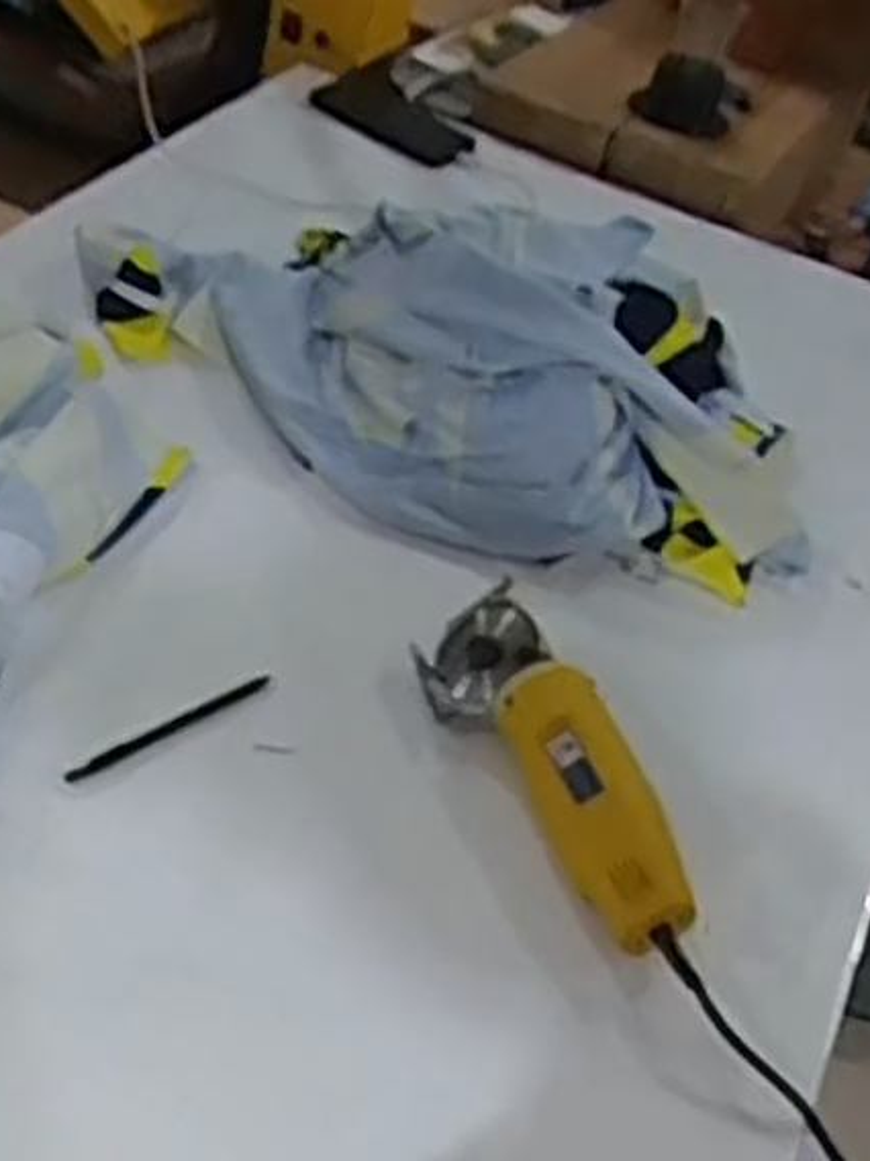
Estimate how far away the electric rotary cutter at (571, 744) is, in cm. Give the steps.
Opposite edges: (449, 620), (692, 926)
Actual size across the view ≈ 22.2 cm
Size in pixels = √((692 - 449)² + (926 - 620)²) = 391 px
Focal length ≈ 1550 px
Distance = focal length × actual size / size in pixels = 1550 × 22.2 / 391 = 88.0 cm
